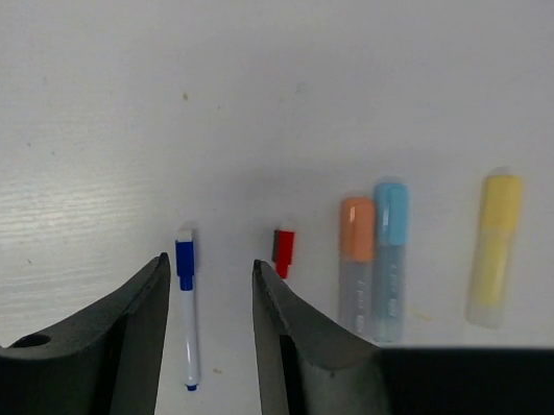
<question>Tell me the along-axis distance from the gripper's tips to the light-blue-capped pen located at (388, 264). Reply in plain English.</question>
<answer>The remaining forward travel before the fingers are even with the light-blue-capped pen located at (388, 264) is 8.6 cm.</answer>
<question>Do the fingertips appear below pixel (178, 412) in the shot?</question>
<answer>No.</answer>
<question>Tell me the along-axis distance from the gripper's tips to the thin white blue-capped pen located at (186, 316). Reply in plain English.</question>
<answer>The remaining forward travel before the fingers are even with the thin white blue-capped pen located at (186, 316) is 4.8 cm.</answer>
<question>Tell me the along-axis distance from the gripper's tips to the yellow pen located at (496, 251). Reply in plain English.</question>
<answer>The remaining forward travel before the fingers are even with the yellow pen located at (496, 251) is 10.0 cm.</answer>
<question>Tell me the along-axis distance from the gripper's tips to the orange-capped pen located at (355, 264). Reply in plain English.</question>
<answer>The remaining forward travel before the fingers are even with the orange-capped pen located at (355, 264) is 8.3 cm.</answer>
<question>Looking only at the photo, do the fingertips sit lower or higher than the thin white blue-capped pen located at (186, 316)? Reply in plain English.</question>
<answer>In the photo, the fingertips appear higher than the thin white blue-capped pen located at (186, 316).</answer>
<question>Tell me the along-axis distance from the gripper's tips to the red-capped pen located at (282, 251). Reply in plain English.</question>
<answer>The remaining forward travel before the fingers are even with the red-capped pen located at (282, 251) is 8.3 cm.</answer>
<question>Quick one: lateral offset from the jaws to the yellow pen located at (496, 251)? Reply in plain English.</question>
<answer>Taken left-right from the claw, the yellow pen located at (496, 251) is located 21.1 cm to the right.</answer>
